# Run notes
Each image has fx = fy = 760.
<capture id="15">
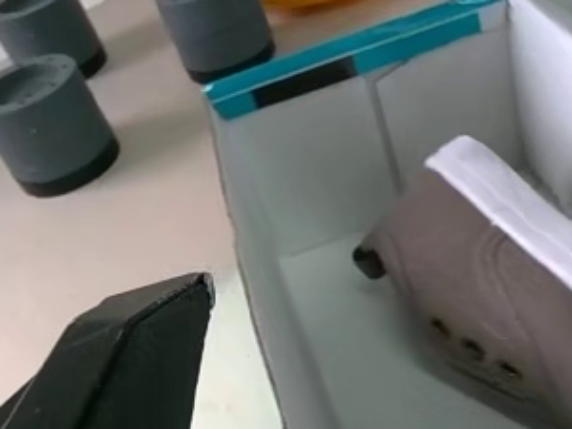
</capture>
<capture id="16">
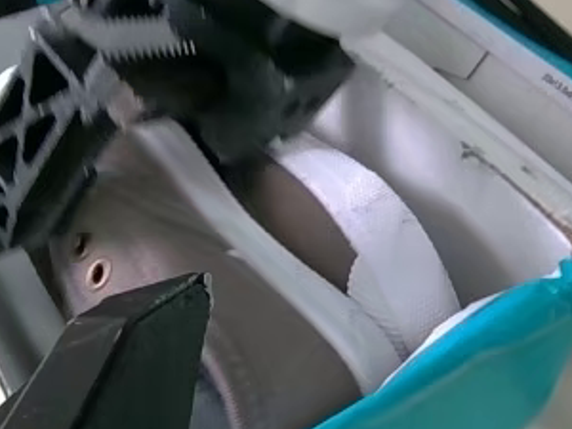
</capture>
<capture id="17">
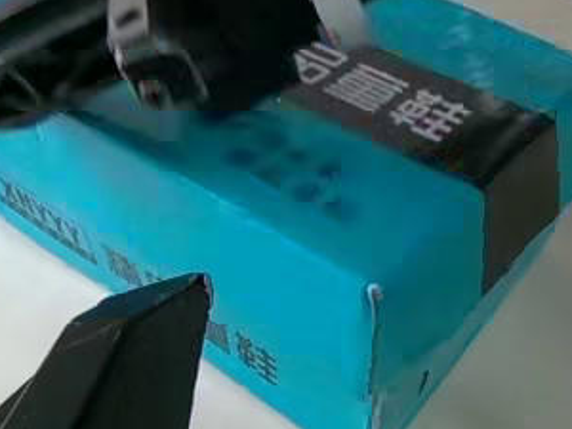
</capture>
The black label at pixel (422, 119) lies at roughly 201 millimetres from the camera.
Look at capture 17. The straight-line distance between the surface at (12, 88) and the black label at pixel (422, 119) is 101 millimetres.
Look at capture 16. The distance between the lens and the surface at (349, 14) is 170 millimetres.
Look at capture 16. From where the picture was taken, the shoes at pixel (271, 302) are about 184 millimetres away.
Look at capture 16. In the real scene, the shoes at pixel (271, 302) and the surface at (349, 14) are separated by 70 millimetres, point to point.
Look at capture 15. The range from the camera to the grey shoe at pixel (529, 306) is 215 millimetres.
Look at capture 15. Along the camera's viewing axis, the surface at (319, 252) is 327 millimetres out.
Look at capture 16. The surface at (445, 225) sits 218 millimetres from the camera.
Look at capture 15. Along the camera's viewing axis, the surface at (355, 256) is 288 millimetres out.
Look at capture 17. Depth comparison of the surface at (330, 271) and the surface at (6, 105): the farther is the surface at (6, 105).
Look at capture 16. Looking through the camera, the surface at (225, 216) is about 200 millimetres away.
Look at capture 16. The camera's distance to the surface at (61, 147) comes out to 188 millimetres.
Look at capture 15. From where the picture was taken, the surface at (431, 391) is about 255 millimetres away.
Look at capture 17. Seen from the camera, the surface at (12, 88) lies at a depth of 191 millimetres.
